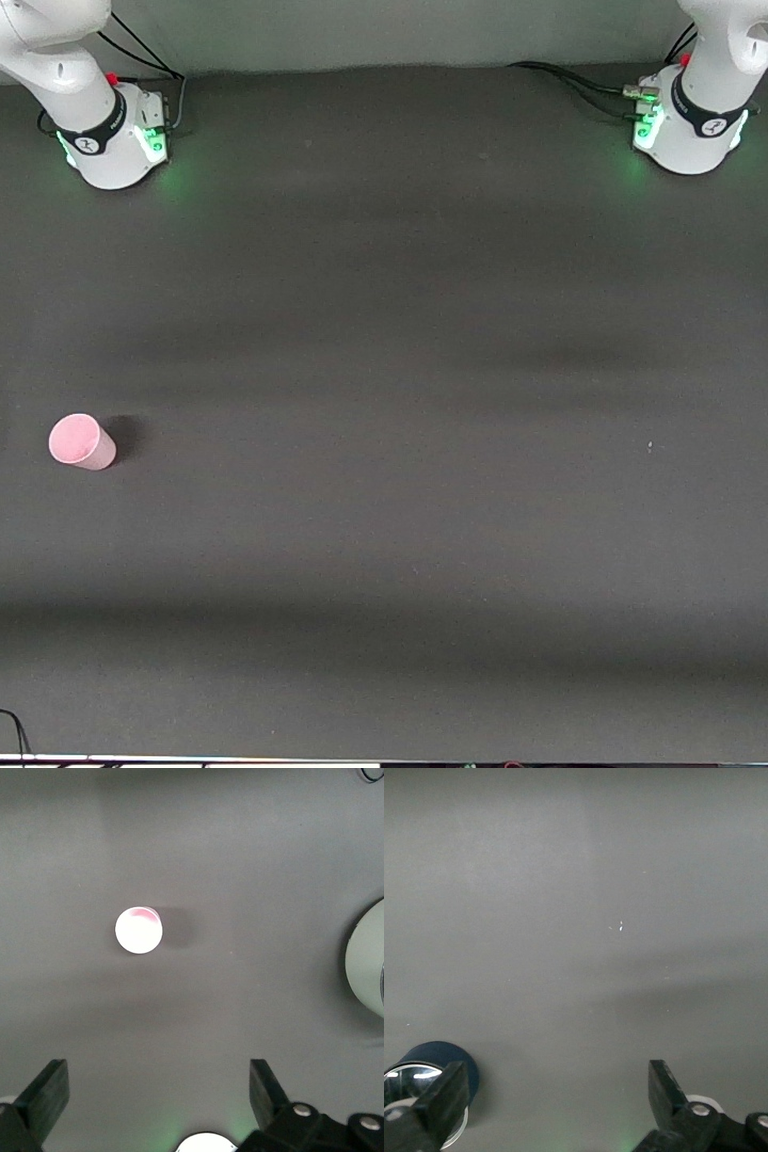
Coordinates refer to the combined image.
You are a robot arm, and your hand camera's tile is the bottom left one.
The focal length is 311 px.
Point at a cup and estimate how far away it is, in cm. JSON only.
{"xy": [139, 930], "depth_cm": 51.2}
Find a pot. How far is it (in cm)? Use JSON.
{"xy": [382, 968], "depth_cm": 47.0}
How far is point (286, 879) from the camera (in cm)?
55.0
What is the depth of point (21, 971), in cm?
61.7
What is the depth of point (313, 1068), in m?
0.656
